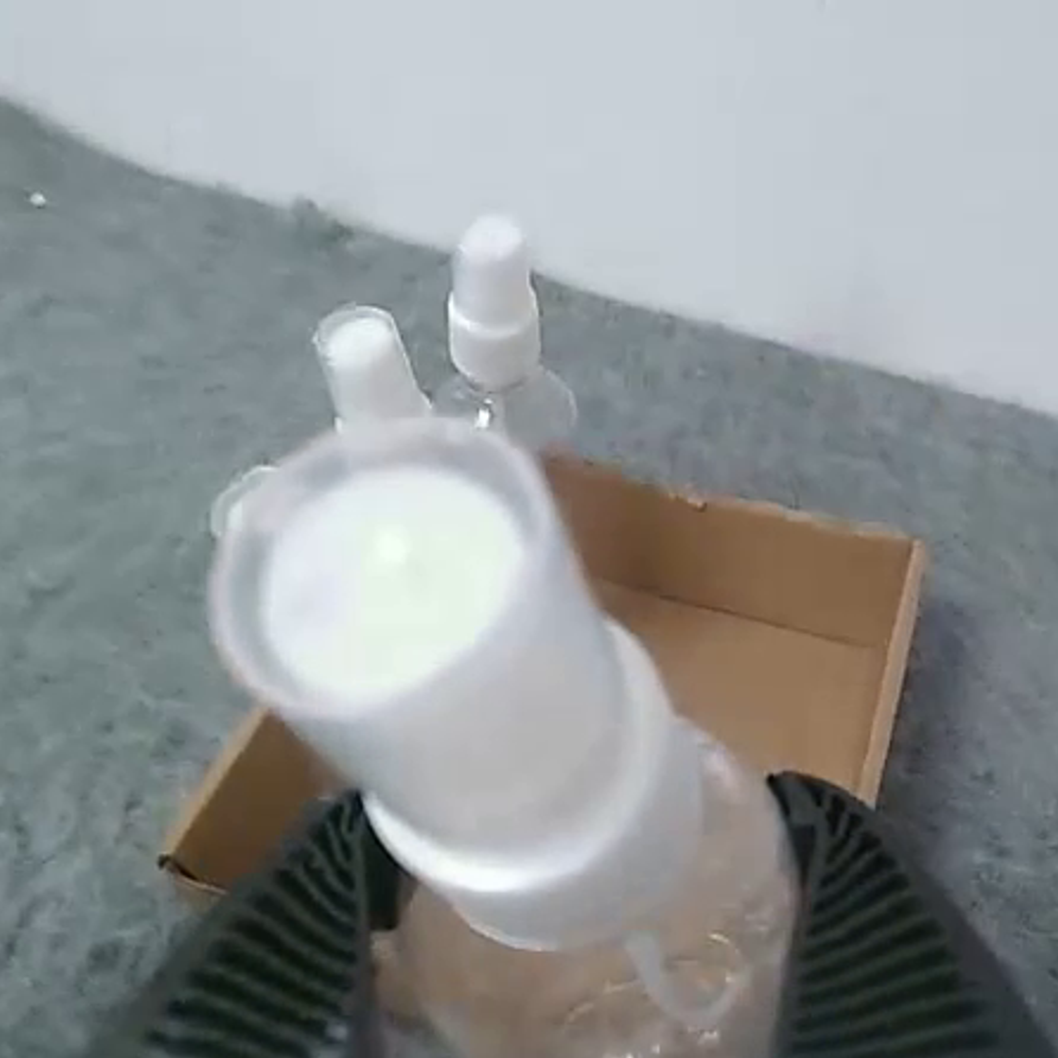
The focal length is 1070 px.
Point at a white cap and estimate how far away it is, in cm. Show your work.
Pixel: (492, 302)
Opposite edges: (494, 217), (494, 387)
Span in pixels = 387 - 217 = 170 px
Real span ≈ 4.3 cm
Distance = focal length · real span / span in pixels = 1070 · 4.3 / 170 = 27.1 cm
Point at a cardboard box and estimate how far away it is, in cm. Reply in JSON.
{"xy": [772, 615], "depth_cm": 35.3}
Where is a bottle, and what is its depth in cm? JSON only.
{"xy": [504, 390], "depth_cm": 28.2}
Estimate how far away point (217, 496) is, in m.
0.401
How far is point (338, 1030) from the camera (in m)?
0.088
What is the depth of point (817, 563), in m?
0.329
